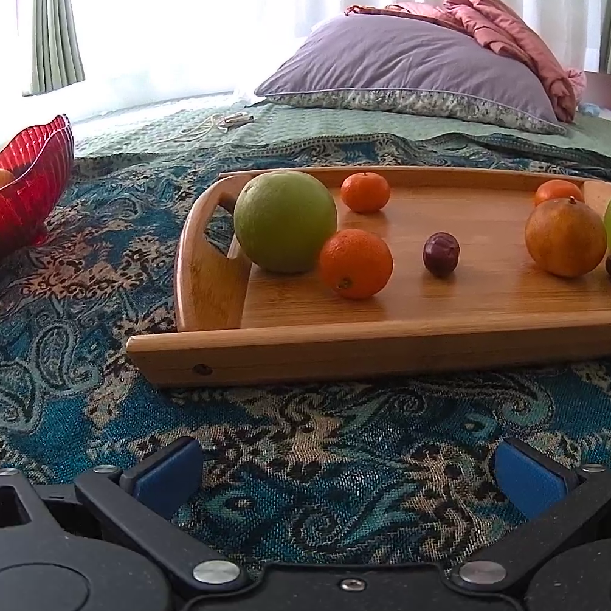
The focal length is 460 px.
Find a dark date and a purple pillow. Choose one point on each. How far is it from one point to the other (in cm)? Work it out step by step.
Dark date: pixel (441, 255), depth ≈ 24.4 cm
Purple pillow: pixel (410, 73), depth ≈ 85.4 cm
Gap in the image plane ≈ 51.6 cm
Depth gap = 85.4 − 24.4 = 61.0 cm
Straight-line distance = √(gap in the image plane² + depth gap²) = √(51.6² + 61.0²) = 79.9 cm
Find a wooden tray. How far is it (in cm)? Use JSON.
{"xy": [452, 349], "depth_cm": 18.5}
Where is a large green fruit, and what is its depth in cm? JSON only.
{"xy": [286, 222], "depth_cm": 22.8}
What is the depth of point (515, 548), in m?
0.065
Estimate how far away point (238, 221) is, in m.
0.233
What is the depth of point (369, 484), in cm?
14.7
